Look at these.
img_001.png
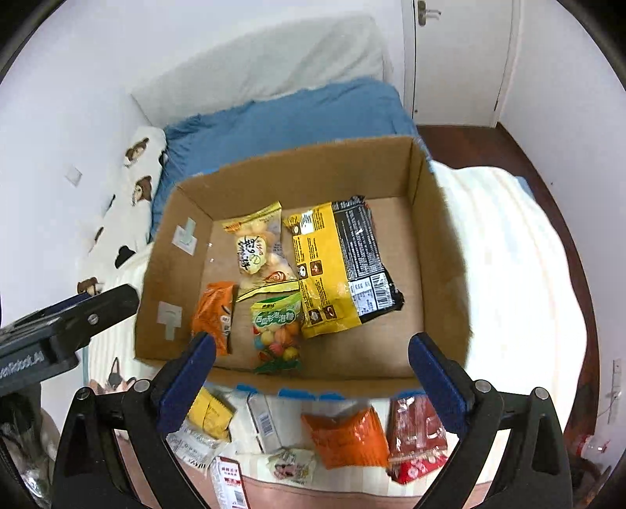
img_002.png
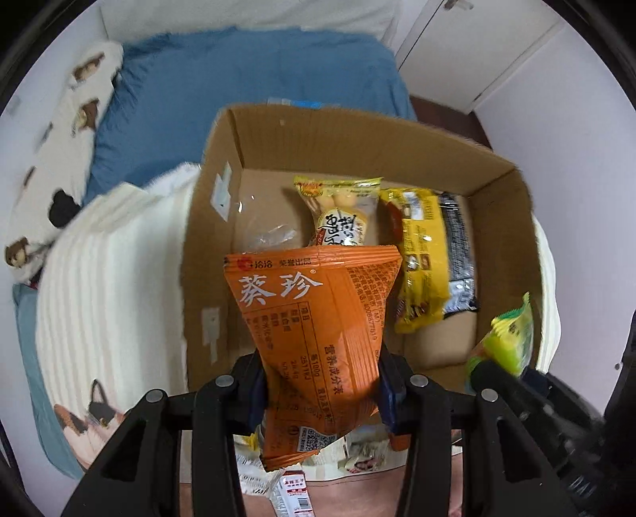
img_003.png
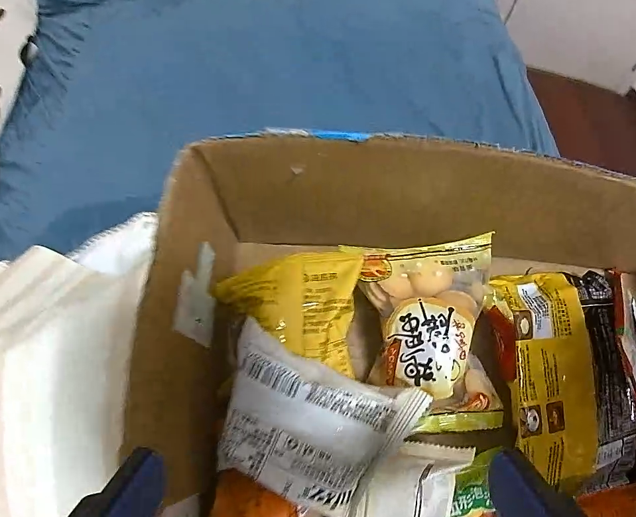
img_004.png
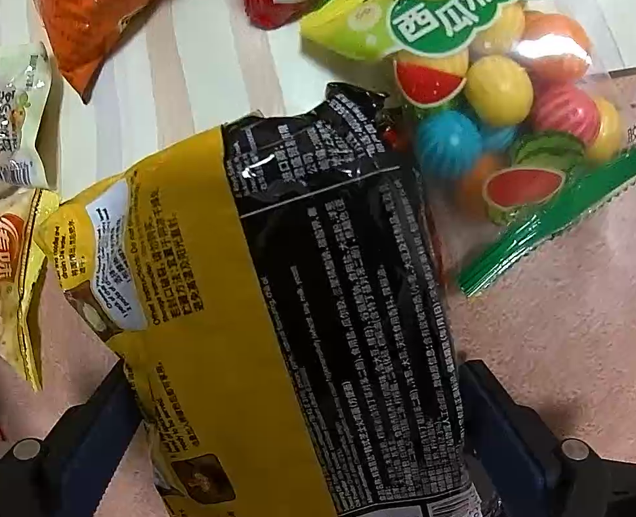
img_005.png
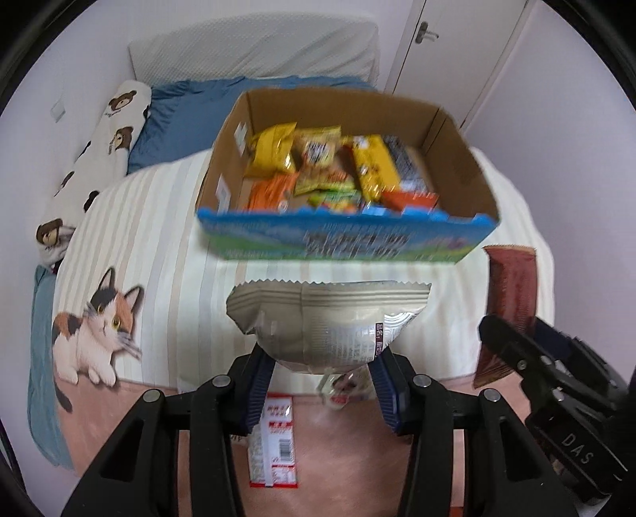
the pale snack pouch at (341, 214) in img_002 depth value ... 0.238 metres
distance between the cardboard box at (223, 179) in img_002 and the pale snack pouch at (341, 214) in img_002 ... 0.124 metres
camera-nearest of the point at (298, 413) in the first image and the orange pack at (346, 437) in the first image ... the orange pack at (346, 437) in the first image
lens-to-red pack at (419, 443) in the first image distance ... 0.193 metres
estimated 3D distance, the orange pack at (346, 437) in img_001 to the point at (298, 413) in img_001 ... 0.075 metres
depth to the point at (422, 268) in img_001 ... 0.269 metres
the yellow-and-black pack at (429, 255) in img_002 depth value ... 0.255 metres
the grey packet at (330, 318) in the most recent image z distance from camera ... 0.085 metres
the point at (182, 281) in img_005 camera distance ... 0.295 metres
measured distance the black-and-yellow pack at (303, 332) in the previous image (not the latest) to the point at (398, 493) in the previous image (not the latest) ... 0.048 metres
